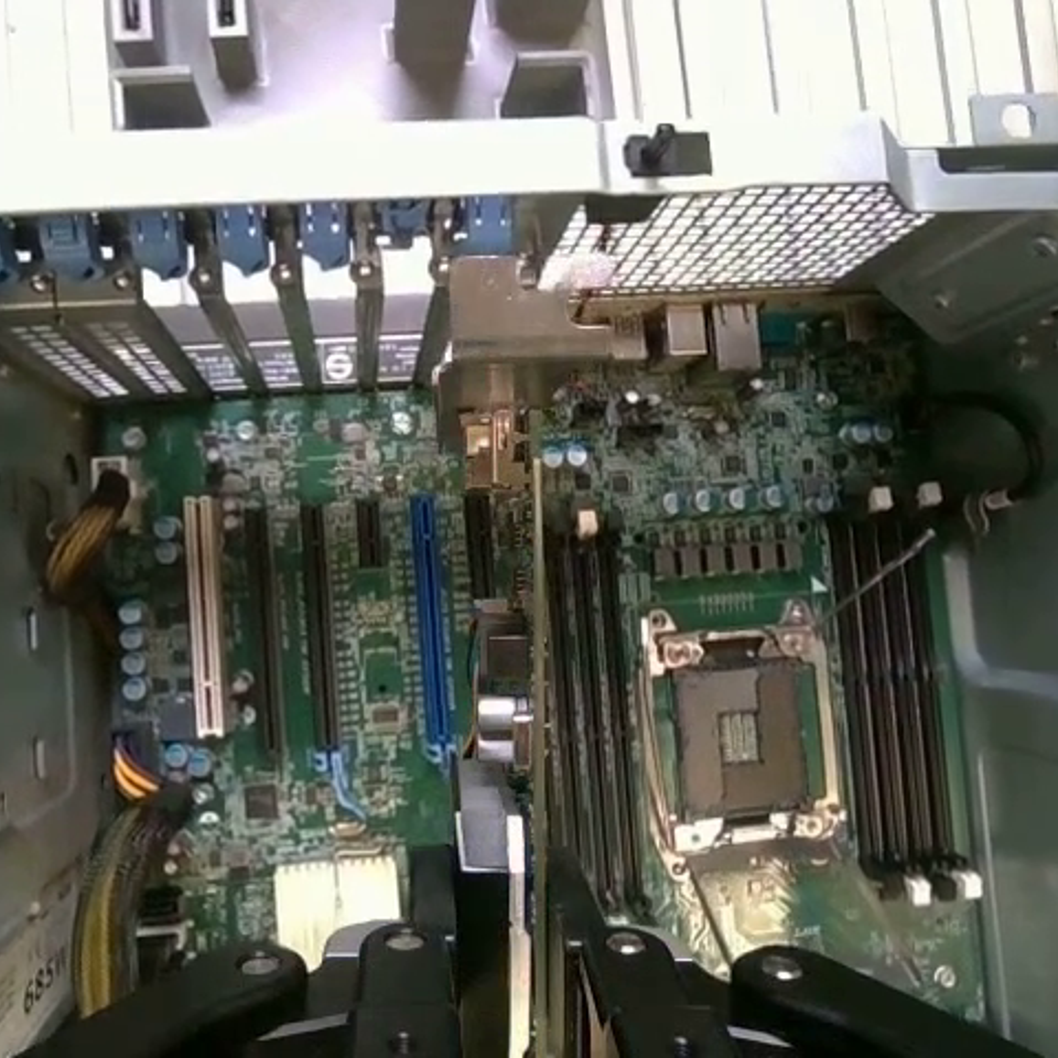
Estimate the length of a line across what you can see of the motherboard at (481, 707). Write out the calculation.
Real size ≈ 31.3 cm
Edge pixels: (123, 745), (949, 659)
Size in the image = √((949 - 123)² + (745 - 659)²) = 830 px
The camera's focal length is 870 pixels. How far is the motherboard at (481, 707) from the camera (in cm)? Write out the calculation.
Depth = focal length · real size / size in the image = 870 · 31.3 / 830 = 32.8 cm
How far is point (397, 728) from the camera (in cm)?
32.3
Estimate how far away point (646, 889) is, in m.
0.32
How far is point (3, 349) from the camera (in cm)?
24.4
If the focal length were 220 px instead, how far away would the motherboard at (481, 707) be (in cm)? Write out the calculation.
Depth = focal length · real size / size in the image = 220 · 31.3 / 830 = 8.3 cm
